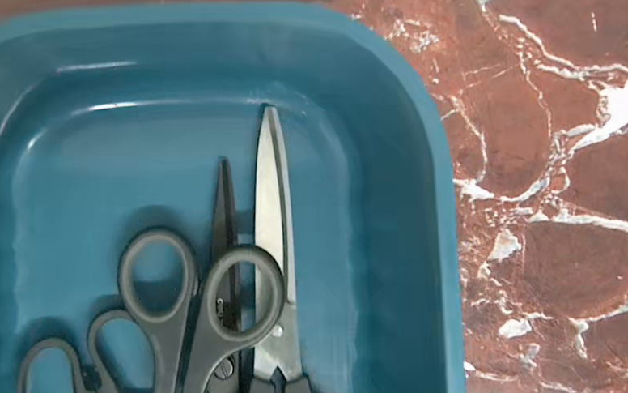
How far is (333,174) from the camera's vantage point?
8.81 inches

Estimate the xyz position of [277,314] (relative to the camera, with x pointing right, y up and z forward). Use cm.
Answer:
(-1.5, -4.1, 20.6)

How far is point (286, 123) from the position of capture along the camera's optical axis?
219 mm

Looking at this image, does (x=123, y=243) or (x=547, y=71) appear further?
(x=547, y=71)

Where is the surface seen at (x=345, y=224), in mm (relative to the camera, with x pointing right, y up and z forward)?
(11, -10, 224)

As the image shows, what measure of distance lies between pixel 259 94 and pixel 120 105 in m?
0.056

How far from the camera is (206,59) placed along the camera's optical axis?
0.603 ft

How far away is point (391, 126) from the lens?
0.600 ft

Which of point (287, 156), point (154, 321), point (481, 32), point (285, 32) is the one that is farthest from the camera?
point (481, 32)

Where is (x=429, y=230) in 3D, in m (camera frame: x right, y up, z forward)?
(0.033, -0.009, 0.173)

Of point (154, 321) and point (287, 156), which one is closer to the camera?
point (154, 321)

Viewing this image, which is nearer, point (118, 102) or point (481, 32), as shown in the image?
point (118, 102)

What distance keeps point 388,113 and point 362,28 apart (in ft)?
0.096

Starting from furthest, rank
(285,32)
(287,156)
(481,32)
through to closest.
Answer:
1. (481,32)
2. (287,156)
3. (285,32)

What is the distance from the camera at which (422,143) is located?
0.555 feet

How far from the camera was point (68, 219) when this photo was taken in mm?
204

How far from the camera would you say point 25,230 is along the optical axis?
0.199m

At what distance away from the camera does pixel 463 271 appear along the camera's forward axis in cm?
24.0

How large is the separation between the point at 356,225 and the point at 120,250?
0.310 feet

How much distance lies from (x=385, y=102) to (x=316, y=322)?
91 millimetres

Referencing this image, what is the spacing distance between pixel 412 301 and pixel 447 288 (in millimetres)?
22

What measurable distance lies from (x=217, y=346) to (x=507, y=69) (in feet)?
0.521

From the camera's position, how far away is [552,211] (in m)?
0.247
